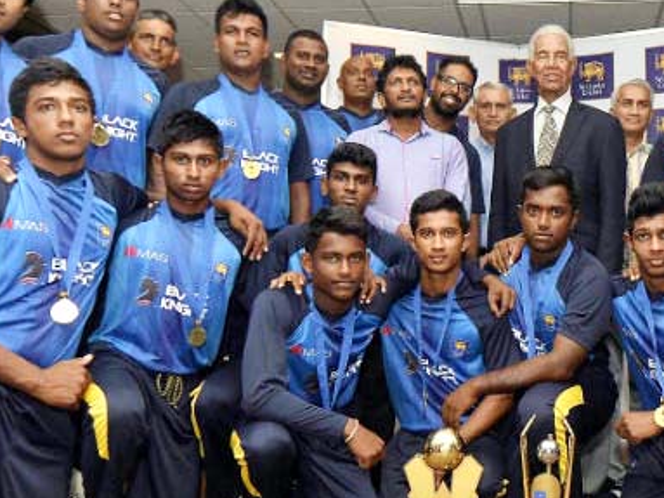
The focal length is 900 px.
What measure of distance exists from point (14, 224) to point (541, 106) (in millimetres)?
2356

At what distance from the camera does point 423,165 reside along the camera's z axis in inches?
156

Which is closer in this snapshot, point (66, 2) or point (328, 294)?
point (328, 294)

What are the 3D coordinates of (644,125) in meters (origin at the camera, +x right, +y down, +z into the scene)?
(1.72, -0.68, 4.79)

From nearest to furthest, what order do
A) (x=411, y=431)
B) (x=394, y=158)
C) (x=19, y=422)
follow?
1. (x=19, y=422)
2. (x=411, y=431)
3. (x=394, y=158)

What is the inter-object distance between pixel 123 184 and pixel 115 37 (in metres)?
0.81

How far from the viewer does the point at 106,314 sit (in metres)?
3.09

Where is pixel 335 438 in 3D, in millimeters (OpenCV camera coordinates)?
(17, 611, 2940)

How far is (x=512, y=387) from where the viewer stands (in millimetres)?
2944

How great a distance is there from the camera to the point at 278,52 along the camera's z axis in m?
9.17

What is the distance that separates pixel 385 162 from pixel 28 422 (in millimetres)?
1911

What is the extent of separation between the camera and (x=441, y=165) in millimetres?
3981

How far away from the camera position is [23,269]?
264cm

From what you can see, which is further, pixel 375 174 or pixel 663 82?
pixel 663 82

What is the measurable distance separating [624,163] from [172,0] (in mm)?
5085

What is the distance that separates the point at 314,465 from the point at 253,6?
195cm

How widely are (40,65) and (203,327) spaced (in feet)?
3.22

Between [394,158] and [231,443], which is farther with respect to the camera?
[394,158]

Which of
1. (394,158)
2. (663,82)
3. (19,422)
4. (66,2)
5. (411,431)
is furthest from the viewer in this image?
(66,2)

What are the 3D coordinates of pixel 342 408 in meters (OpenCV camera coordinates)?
(0.04, 0.57, 3.23)

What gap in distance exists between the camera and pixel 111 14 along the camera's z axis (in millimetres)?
3561

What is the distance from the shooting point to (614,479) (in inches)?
137

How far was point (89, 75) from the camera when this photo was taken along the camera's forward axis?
11.6 ft
